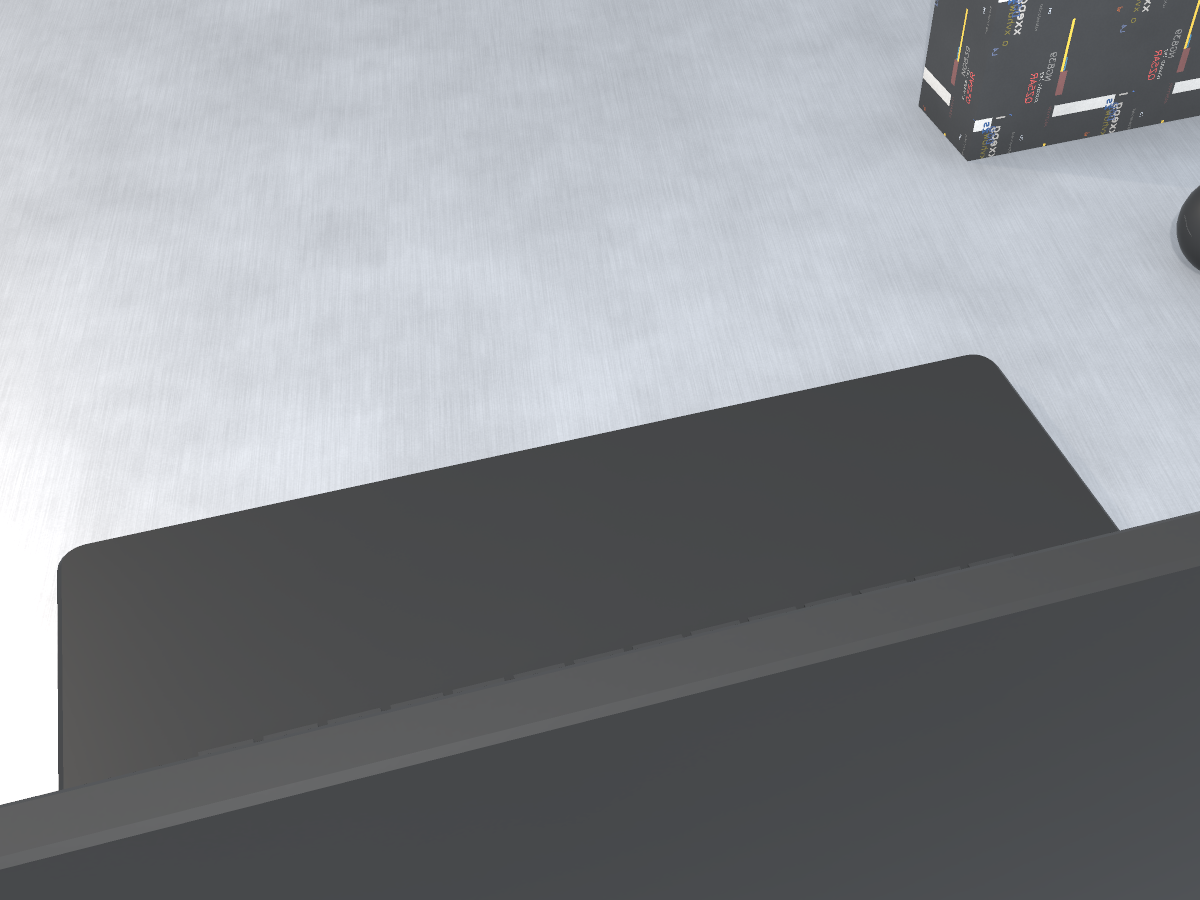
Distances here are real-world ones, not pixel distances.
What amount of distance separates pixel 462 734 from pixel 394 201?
48.7 cm

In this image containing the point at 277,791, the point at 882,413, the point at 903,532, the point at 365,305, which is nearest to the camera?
the point at 277,791

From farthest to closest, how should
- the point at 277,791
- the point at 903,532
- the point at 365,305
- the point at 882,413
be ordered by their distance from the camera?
the point at 365,305 → the point at 882,413 → the point at 903,532 → the point at 277,791

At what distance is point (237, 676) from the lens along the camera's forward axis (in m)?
0.423

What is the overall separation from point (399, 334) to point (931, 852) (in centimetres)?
36.9

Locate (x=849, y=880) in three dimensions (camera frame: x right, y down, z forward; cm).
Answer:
(4.2, 7.3, 23.2)

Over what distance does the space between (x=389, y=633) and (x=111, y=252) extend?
263 mm

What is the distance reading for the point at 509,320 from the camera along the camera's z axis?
1.838ft

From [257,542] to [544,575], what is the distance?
3.87 inches

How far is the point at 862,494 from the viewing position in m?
0.472

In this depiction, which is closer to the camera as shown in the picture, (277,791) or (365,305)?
(277,791)

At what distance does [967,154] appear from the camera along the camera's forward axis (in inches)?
24.85

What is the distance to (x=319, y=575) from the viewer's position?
45.1 cm

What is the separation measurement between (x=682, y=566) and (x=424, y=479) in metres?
0.098

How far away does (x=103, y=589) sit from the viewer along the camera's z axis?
44.9cm

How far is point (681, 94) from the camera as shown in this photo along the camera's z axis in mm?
681

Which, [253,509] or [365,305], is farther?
[365,305]

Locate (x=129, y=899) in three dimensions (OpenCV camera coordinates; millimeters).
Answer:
(-57, 54, 166)

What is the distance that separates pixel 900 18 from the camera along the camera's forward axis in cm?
73.0

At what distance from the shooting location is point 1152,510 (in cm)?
48.0

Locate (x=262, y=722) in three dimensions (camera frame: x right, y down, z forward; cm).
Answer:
(-10.1, 8.1, 41.1)

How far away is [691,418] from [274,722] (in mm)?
183

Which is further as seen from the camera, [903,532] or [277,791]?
[903,532]
